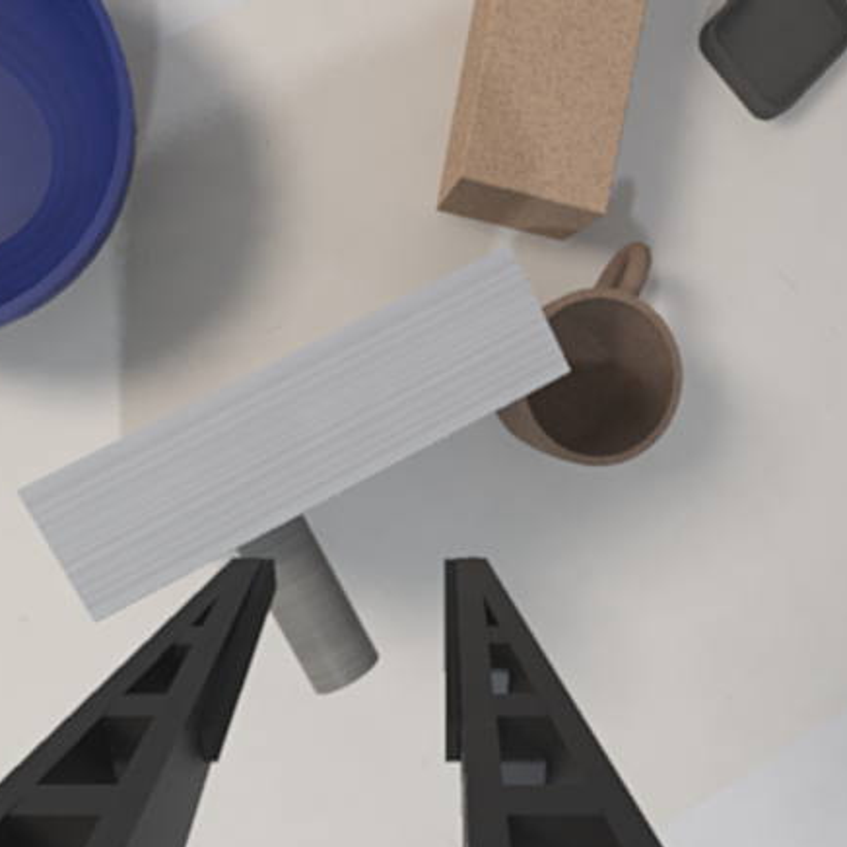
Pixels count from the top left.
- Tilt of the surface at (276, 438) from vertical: 90°
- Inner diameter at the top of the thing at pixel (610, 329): 7 centimetres
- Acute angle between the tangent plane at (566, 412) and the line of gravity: 90°
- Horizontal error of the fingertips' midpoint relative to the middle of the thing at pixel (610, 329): 13 centimetres
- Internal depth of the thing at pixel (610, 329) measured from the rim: 5 centimetres
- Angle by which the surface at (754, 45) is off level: 0°
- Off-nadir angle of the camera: 10°
